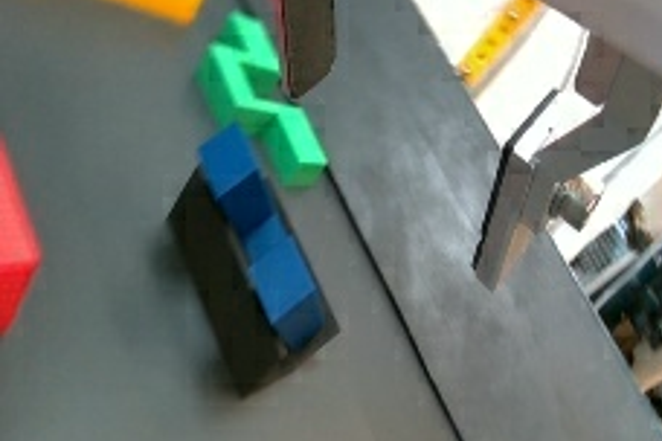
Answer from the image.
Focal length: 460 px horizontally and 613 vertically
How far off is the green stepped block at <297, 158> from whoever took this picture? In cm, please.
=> About 46 centimetres.
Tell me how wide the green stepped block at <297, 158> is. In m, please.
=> It's about 0.05 metres across.
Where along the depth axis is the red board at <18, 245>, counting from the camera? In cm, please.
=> Roughly 20 centimetres from the viewpoint.
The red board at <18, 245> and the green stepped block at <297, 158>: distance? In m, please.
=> roughly 0.28 metres
